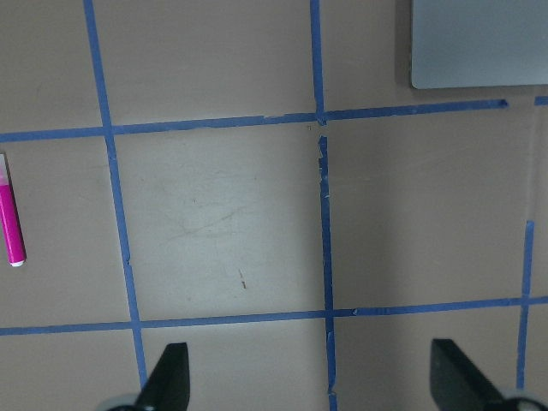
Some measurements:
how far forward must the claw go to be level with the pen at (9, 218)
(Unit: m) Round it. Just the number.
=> 0.30
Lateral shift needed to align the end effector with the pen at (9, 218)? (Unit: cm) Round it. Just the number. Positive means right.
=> -32
